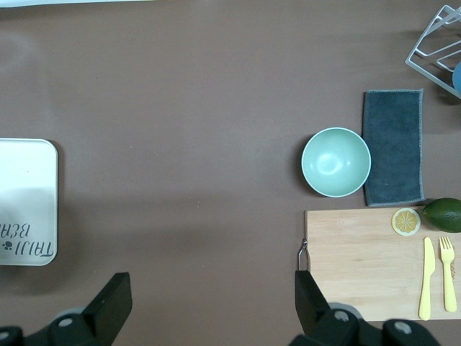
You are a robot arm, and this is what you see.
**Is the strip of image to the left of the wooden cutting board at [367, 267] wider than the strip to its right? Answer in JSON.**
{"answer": "yes"}

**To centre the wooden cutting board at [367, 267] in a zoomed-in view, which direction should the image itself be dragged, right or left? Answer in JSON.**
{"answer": "left"}

